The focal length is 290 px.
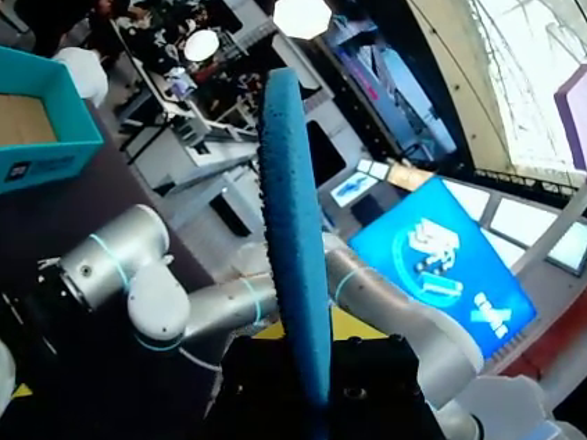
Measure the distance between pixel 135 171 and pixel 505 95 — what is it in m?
5.53

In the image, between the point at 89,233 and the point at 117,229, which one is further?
the point at 89,233

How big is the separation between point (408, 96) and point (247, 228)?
4.24 meters

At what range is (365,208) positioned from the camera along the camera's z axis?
18.956ft

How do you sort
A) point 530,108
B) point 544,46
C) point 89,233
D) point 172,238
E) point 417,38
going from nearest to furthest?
1. point 89,233
2. point 172,238
3. point 544,46
4. point 530,108
5. point 417,38

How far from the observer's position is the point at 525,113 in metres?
3.50

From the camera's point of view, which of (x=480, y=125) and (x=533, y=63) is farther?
(x=480, y=125)

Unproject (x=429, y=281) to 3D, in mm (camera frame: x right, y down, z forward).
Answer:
(715, 339, 1425)

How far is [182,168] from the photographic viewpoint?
242.9cm

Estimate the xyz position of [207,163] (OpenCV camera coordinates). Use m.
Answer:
(-0.828, -0.528, 2.683)

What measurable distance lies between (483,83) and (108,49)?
18.489 feet

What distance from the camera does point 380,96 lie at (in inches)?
212.76

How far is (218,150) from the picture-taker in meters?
3.25

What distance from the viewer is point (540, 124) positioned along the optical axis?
3.29 metres

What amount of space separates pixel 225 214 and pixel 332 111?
11.786 feet

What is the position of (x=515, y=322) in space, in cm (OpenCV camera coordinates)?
(119.6, 60.6, 120.7)

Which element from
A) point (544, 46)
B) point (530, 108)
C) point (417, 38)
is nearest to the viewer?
point (544, 46)

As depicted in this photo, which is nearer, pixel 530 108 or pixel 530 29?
pixel 530 29

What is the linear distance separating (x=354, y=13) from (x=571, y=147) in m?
5.27

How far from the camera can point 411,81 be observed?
5.15 m

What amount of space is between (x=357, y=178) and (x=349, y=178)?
173 millimetres

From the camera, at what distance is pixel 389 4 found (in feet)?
14.20

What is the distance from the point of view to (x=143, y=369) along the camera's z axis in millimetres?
507
